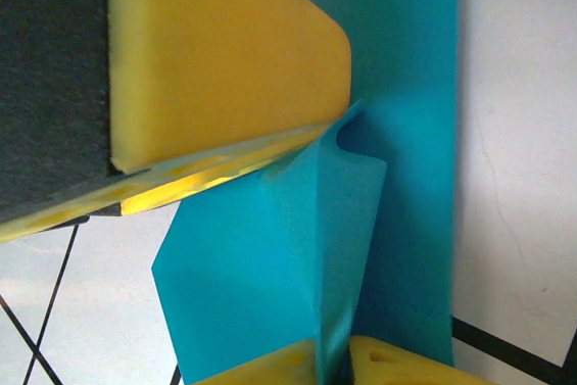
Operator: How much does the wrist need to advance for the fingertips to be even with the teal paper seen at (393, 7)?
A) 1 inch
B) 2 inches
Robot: B
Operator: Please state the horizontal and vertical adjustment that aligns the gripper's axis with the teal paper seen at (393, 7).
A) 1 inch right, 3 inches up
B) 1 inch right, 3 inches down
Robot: A
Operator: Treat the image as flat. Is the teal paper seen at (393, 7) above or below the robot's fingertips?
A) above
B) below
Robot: A
